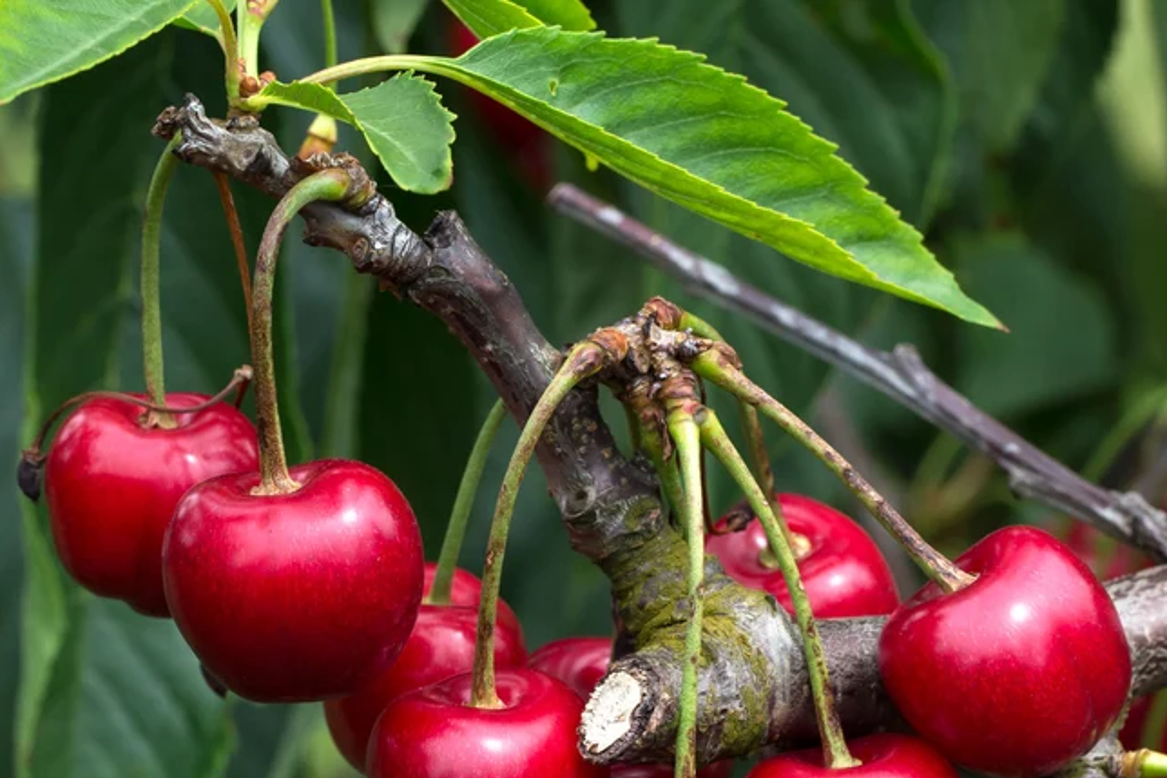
<question>Width across the cherry at (294, 581), please. Answer in centimetres.</question>
<answer>2.4</answer>
<question>What's the actual width across the ripe red cherry at (1010, 659) (centimetres)?</question>
<answer>2.3</answer>
<question>How far does the ripe red cherry at (1010, 659) lie from the point of view of this shot (centimetres)?</question>
<answer>26.7</answer>
